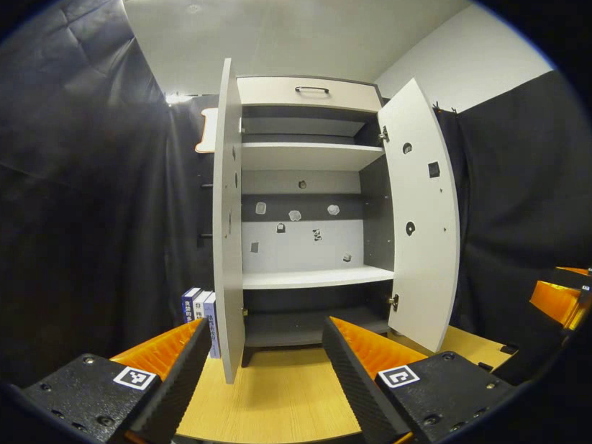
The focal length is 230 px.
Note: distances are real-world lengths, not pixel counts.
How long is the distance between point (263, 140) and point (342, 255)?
0.63 metres

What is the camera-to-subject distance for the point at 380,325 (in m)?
0.68

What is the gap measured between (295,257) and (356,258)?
0.865ft

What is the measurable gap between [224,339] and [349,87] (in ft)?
2.94

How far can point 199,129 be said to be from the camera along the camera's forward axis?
3.350ft

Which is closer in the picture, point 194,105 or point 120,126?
point 120,126

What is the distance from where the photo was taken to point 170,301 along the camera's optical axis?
94.1 centimetres

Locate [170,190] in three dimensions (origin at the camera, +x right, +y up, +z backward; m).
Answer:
(-0.607, 0.176, -0.988)

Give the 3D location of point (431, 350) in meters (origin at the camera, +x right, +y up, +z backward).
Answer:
(0.341, -0.344, -0.402)

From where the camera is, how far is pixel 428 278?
1.578ft

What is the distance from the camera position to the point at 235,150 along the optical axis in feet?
1.68

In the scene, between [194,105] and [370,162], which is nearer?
[370,162]

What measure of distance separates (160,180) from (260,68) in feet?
5.68

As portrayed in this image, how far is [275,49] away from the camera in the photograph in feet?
4.90

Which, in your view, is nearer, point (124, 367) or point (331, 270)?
point (124, 367)

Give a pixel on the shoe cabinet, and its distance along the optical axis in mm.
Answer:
[309,245], 927 mm

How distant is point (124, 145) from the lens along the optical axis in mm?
577

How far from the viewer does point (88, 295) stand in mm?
409
